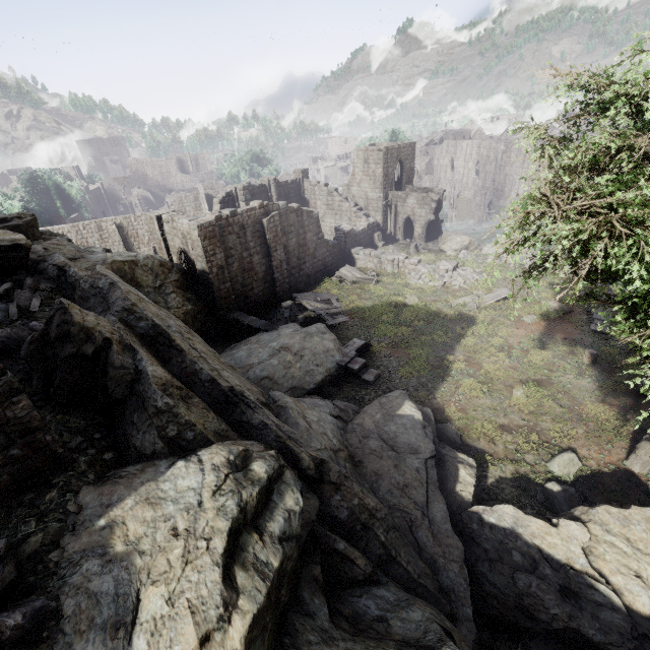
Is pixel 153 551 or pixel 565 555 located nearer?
pixel 153 551

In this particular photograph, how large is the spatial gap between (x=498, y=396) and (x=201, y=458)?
12773 millimetres

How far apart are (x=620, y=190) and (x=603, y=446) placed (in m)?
9.24

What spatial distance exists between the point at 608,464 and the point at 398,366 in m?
8.53

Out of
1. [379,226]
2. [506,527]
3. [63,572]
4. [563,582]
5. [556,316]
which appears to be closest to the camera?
[63,572]

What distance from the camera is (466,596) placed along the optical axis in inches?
261

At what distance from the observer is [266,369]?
51.1 ft

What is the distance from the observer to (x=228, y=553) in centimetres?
406

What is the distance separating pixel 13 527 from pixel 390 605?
549cm

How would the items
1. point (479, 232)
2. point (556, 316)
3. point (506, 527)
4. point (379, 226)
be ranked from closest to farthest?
point (506, 527) < point (556, 316) < point (379, 226) < point (479, 232)

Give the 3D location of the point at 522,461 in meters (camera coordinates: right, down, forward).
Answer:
(6.67, 4.61, 10.97)

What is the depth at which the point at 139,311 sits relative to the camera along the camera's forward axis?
9.88 metres

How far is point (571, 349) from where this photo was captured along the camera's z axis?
16000 millimetres

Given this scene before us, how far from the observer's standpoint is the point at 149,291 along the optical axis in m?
16.4

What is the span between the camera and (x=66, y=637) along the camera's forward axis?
3402 millimetres

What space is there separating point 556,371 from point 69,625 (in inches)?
689

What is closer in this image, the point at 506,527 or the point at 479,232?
the point at 506,527

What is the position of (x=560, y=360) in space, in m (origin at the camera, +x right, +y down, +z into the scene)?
(11.19, 1.67, 15.47)

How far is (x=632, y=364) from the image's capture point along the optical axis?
14148 millimetres

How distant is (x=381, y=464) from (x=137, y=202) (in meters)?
83.6

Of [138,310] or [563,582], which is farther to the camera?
[138,310]

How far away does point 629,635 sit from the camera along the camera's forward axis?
610 centimetres

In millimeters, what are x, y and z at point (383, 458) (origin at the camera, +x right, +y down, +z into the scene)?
(1770, 4048, 9852)
